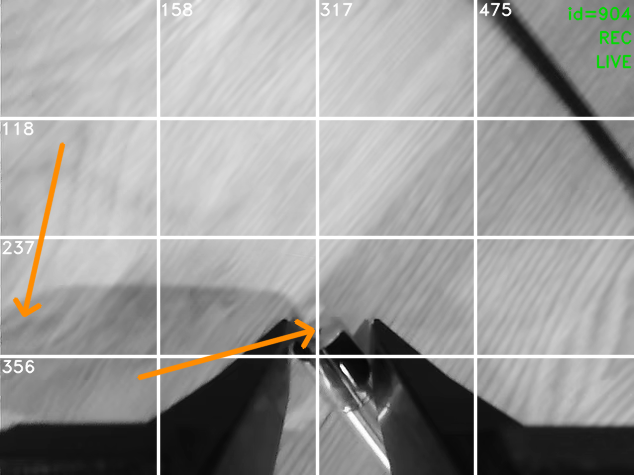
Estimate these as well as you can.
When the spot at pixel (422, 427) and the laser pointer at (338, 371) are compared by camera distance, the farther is the laser pointer at (338, 371).
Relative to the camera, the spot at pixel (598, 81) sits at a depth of 154 millimeters.
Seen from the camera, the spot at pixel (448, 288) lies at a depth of 151 millimeters.
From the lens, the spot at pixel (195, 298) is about 130 millimeters away.
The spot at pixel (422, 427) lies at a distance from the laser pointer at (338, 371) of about 48 millimeters.
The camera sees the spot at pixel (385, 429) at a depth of 112 millimeters.
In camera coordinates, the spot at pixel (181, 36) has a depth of 119 millimeters.
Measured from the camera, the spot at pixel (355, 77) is 132 millimeters away.
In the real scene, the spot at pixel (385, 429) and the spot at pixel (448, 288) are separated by 56 millimeters, point to point.
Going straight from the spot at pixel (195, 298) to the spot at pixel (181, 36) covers 72 millimeters.
